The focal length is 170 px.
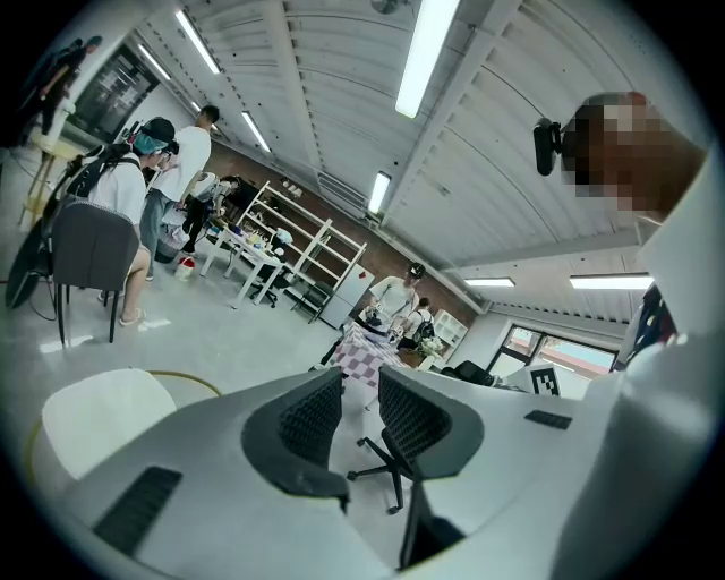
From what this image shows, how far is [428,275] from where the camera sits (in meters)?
4.548

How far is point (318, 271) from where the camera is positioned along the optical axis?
4.333 m

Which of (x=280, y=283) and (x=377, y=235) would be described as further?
(x=377, y=235)

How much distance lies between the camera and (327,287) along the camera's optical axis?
363.2 cm

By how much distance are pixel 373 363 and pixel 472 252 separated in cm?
306.5

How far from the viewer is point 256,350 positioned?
61.74 inches

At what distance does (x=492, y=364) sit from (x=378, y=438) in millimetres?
3886

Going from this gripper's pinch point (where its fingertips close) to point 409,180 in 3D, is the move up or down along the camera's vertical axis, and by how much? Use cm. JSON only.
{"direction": "up", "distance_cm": 161.3}

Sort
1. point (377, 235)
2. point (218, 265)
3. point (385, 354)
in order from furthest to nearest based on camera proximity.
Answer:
point (377, 235) → point (218, 265) → point (385, 354)

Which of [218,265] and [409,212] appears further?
[409,212]

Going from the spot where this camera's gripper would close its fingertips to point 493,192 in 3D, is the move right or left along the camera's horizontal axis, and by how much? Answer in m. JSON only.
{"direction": "right", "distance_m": 1.591}

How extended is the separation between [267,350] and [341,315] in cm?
227.8

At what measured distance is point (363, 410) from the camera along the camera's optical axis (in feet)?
5.714

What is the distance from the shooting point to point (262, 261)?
192.2 cm

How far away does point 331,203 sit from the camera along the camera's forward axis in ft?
14.313

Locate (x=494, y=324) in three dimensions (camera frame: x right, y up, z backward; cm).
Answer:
(374.8, -107.7, -400.4)

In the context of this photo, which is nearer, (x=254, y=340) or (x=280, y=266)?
(x=254, y=340)

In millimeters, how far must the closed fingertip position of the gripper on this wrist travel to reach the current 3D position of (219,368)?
1576

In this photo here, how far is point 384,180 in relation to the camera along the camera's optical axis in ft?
7.259

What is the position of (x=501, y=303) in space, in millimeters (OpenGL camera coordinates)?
(3911, -472, -3950)

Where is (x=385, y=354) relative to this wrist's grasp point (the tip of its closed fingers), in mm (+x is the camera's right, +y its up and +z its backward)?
(212, -530, -1290)

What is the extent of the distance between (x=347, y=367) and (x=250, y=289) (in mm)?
2466

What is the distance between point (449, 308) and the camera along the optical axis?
4.572m

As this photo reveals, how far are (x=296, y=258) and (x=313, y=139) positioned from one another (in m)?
2.683

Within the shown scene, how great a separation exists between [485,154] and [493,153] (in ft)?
0.300

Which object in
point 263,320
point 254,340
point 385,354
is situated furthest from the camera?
point 263,320

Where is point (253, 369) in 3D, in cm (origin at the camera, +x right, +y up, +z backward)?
(-96.1, -75.7, -130.6)
